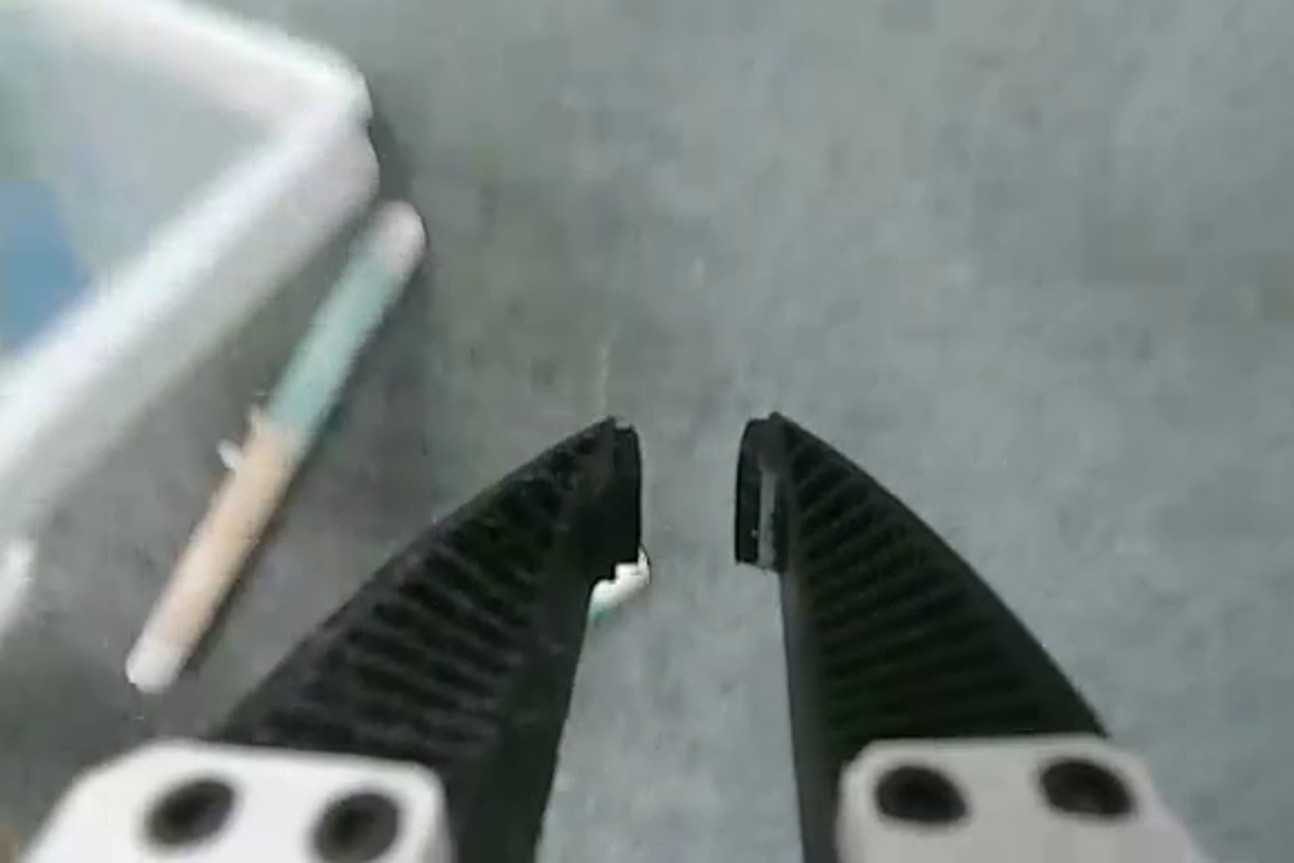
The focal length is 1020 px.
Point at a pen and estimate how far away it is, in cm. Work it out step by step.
Position in the image: (281, 437)
Endpoints: (134, 681), (405, 204)
Span in pixels = √((405 − 134)² + (681 − 204)²) = 549 px
True span ≈ 14.6 cm
Distance = focal length × true span ÷ span in pixels = 1020 × 14.6 ÷ 549 = 27.1 cm
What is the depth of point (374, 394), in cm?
26.6
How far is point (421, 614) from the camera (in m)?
0.095
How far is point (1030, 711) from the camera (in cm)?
8.5
